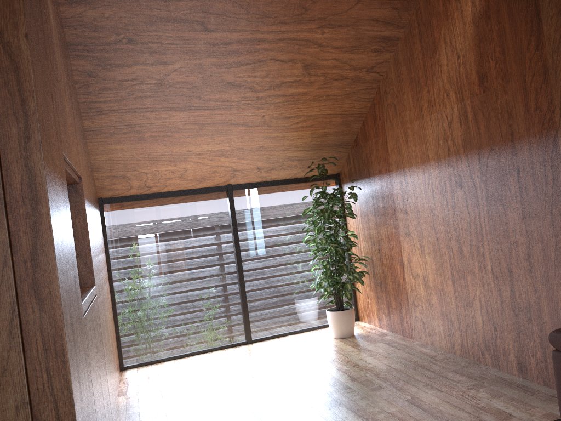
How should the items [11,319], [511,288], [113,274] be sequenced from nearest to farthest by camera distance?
1. [11,319]
2. [511,288]
3. [113,274]

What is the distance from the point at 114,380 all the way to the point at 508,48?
335 cm

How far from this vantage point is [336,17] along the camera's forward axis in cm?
342

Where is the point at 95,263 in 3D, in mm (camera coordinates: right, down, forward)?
(-1214, 319, 3057)

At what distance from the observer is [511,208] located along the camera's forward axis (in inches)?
114

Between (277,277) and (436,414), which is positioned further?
(277,277)

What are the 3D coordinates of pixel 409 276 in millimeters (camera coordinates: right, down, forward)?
(1008, 527, 4046)

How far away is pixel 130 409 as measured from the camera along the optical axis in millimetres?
3336

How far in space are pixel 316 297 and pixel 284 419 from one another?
2.20 m

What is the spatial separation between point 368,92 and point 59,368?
3377 millimetres

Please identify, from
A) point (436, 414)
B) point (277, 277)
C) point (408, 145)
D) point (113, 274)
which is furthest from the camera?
point (277, 277)

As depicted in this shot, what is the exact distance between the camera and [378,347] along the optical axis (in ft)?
13.2

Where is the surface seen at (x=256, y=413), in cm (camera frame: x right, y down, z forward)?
(-20, 122, 298)

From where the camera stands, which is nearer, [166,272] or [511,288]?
[511,288]

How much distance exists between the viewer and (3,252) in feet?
4.77

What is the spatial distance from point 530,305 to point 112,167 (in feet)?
10.7

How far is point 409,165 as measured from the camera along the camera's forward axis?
385cm

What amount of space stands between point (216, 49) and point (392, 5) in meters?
1.29

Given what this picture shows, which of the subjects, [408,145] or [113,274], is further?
[113,274]

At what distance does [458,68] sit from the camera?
318cm

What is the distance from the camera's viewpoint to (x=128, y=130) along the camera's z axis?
12.4ft

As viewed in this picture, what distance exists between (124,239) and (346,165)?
226 centimetres

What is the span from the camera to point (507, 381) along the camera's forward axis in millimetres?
2952
